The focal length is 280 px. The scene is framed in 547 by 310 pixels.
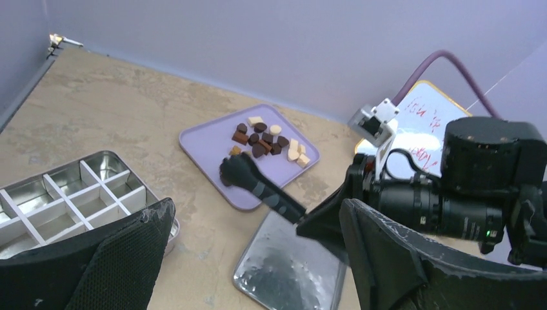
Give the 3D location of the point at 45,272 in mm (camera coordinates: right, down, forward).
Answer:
(-55, 27, 65)

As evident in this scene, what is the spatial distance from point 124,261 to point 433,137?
2.608 feet

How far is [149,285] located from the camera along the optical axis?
11.8 cm

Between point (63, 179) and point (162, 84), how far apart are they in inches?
12.99

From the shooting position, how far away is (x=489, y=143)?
0.713 feet

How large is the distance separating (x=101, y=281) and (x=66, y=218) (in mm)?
375

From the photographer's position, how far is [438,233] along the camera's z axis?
10.84 inches

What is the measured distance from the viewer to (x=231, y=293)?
0.423m

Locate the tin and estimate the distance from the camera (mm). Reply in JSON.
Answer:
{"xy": [71, 194], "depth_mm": 366}

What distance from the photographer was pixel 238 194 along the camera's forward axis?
1.783 ft

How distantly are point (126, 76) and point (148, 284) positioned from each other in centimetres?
62.7

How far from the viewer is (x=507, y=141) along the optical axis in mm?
216

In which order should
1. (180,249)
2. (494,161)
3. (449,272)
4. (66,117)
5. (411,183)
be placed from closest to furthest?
(449,272)
(494,161)
(411,183)
(180,249)
(66,117)

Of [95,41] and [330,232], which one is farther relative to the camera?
[95,41]

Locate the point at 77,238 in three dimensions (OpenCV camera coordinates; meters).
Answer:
(-0.065, 0.026, 0.089)

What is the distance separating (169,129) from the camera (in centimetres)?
57.8

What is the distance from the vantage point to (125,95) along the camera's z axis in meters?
0.585

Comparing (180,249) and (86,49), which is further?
(86,49)
